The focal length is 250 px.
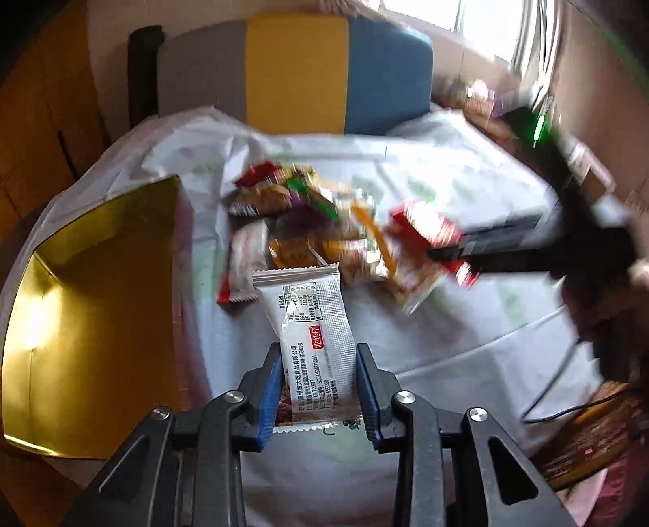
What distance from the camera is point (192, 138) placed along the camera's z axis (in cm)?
39.9

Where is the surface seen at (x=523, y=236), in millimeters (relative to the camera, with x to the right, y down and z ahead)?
(115, -26, 103)

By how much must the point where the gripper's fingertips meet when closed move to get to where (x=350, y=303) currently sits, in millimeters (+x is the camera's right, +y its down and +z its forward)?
(27, -18, 76)

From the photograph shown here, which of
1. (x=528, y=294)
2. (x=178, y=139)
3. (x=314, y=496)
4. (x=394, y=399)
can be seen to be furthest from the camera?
(x=178, y=139)

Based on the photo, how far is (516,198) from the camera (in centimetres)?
37.3

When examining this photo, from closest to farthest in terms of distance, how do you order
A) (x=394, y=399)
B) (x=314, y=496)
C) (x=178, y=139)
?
1. (x=394, y=399)
2. (x=314, y=496)
3. (x=178, y=139)

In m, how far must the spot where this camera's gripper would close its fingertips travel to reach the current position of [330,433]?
0.068

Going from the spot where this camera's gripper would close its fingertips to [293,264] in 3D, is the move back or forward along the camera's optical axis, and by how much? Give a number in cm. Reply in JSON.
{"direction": "forward", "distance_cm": 8.2}

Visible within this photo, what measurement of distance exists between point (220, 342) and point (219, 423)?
132 millimetres

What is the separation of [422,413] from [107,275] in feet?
1.031

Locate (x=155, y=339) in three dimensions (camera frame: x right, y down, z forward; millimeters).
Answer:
(-140, 48, 176)

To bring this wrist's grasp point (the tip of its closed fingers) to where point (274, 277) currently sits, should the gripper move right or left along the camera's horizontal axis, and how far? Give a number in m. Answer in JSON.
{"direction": "left", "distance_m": 0.023}

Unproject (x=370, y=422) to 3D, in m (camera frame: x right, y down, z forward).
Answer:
(0.017, 0.047, 0.073)

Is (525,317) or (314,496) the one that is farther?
(525,317)

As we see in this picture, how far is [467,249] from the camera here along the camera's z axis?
0.443ft

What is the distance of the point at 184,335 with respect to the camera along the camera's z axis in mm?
136

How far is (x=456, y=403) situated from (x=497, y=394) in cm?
4.8

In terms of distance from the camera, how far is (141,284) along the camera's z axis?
206 millimetres

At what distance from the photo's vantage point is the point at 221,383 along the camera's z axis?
16.4 cm

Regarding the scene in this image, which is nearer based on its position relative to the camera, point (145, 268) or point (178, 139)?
point (145, 268)

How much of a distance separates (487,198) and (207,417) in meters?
0.478

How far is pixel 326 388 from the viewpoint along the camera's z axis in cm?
10.2

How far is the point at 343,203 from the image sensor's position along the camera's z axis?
0.212m

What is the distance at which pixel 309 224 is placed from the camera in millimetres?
224

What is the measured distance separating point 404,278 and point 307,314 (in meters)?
0.115

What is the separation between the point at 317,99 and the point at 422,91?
1.409 ft
